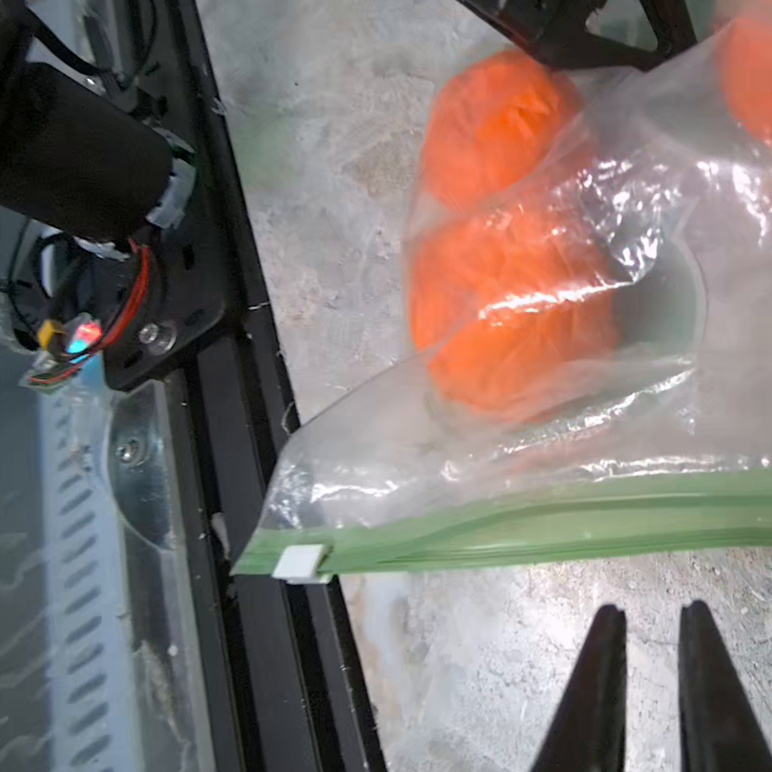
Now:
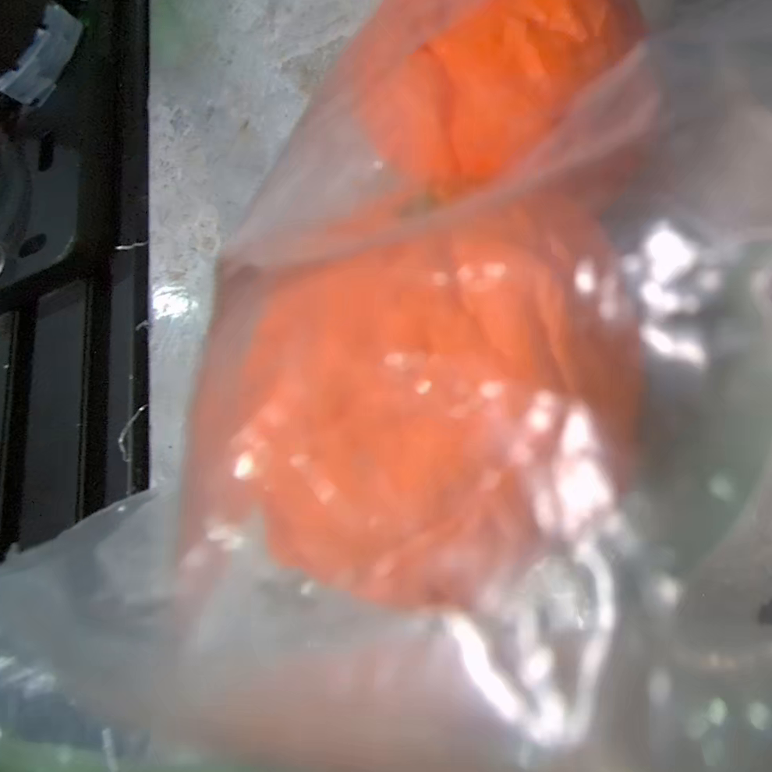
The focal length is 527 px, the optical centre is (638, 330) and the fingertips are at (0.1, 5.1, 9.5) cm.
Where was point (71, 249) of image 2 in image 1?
[223, 313]
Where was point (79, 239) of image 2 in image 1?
[227, 306]
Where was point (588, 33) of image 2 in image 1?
[551, 109]
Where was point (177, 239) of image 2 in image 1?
[290, 294]
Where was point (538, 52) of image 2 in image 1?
[527, 124]
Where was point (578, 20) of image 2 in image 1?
[544, 104]
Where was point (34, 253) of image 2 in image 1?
[196, 322]
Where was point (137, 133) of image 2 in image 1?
[245, 234]
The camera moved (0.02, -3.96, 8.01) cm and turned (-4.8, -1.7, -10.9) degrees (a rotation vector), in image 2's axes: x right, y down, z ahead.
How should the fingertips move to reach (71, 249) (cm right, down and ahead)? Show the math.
Match in image 1: (223, 313)
Lens distortion: small
Corrected for the turn = (223, 313) rotated by (4.8, 1.7, 10.9) degrees = (257, 194)
Shift in x = 257 - 71 = 186 px
Pixels from centre = 257 - 638 = -381 px
Depth = (focal length * move right - pixels from centre * move ahead) / shift = (527 * 0.02 - (-381) * 8.01) / 186 = (10.54 - (-3051.81)) / 186 = 3062.35 / 186 = 16.5 cm
Right of the camera ~ -17.9 cm
Down from the camera ~ -2.3 cm
Offset = (right, down, depth) - fingertips = (-17.9, -2.3, 16.5) - (0.1, 5.1, 9.5) = (-18.0, -7.4, 7.0) cm
Between the fingers? no
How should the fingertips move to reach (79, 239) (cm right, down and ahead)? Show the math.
Match in image 1: (227, 306)
Lens distortion: small
Corrected for the turn = (227, 306) rotated by (4.8, 1.7, 10.9) degrees = (262, 187)
Shift in x = 262 - 79 = 183 px
Pixels from centre = 262 - 638 = -376 px
Depth = (focal length * move right - pixels from centre * move ahead) / shift = (527 * 0.02 - (-376) * 8.01) / 183 = (10.54 - (-3011.76)) / 183 = 3022.3 / 183 = 16.5 cm
Right of the camera ~ -17.6 cm
Down from the camera ~ -2.6 cm
Offset = (right, down, depth) - fingertips = (-17.6, -2.6, 16.5) - (0.1, 5.1, 9.5) = (-17.7, -7.7, 7.0) cm
Between the fingers? no
